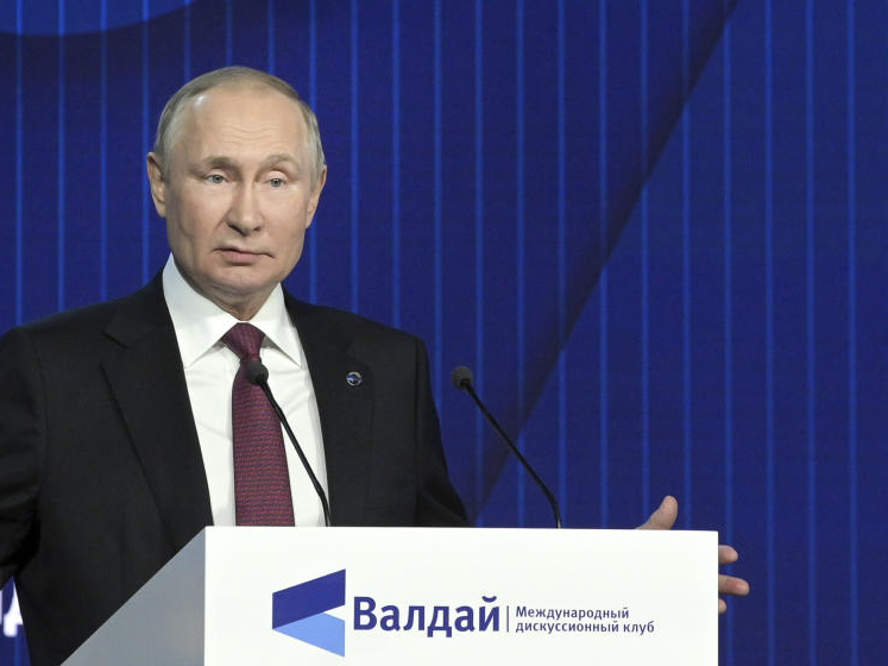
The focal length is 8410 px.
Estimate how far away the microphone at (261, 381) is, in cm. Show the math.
Edges: (250, 359), (330, 521)
Physical size parallel to the image plane ≈ 18.1 cm
Apparent size = sqrt((330 - 250)^2 + (521 - 359)^2) = 181 px
Distance = focal length * physical size / apparent size = 8410 * 18.1 / 181 = 841.0 cm
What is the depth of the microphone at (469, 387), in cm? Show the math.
Edges: (454, 369), (563, 520)
Physical size parallel to the image plane ≈ 18.8 cm
Apparent size = sqrt((563 - 454)^2 + (520 - 369)^2) = 186 px
Distance = focal length * physical size / apparent size = 8410 * 18.8 / 186 = 850.0 cm
